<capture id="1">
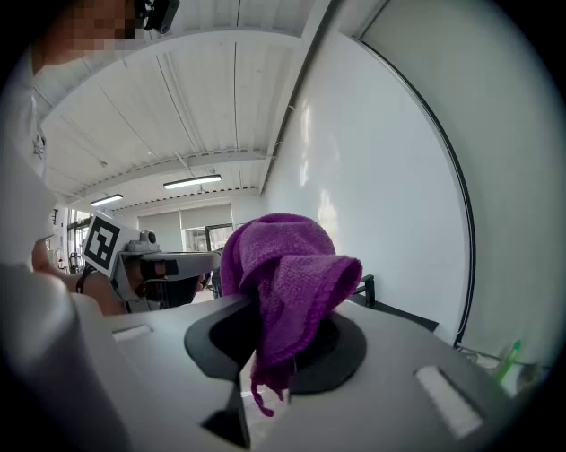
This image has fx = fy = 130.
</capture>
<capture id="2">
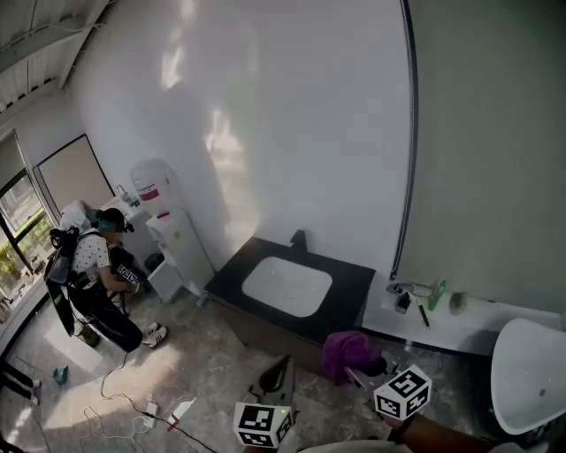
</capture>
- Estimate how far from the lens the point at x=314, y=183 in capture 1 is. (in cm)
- 133.5 cm.
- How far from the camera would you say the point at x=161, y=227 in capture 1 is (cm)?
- 369.7 cm.
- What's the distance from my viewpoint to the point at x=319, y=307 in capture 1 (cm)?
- 5.9 cm.
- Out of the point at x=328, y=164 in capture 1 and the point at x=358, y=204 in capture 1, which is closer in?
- The point at x=358, y=204 in capture 1.
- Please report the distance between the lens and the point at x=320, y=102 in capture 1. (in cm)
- 92.8 cm.
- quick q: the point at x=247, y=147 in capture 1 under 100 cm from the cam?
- No.
